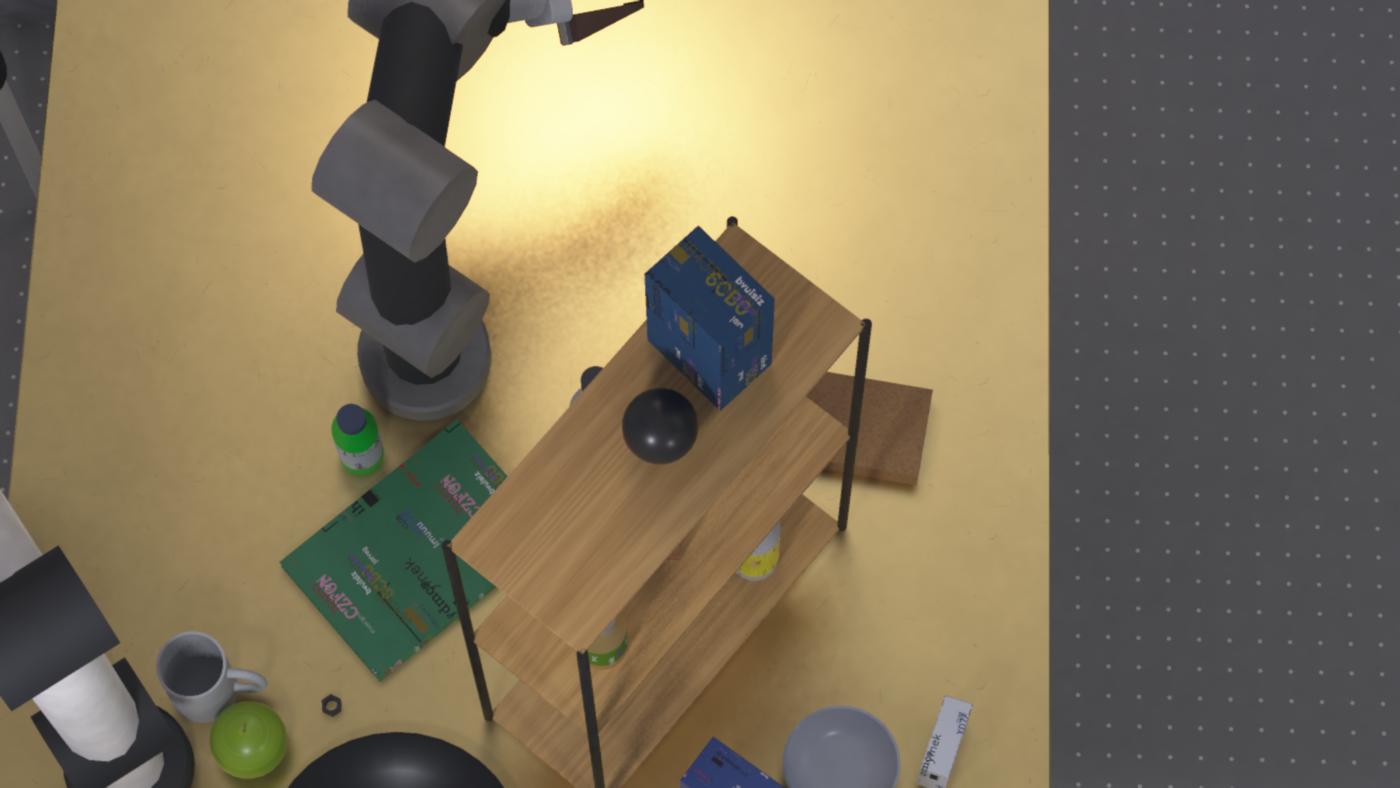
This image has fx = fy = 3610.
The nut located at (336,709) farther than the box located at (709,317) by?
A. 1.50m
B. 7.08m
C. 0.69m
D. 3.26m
C

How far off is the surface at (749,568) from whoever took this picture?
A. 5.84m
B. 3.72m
B

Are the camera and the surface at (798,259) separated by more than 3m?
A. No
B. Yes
B

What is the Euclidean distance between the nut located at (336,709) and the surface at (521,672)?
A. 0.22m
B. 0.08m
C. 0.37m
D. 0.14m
C

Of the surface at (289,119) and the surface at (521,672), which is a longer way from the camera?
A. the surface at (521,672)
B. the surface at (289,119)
B

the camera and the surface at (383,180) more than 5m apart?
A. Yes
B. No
B

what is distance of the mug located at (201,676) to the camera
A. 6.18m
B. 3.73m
B

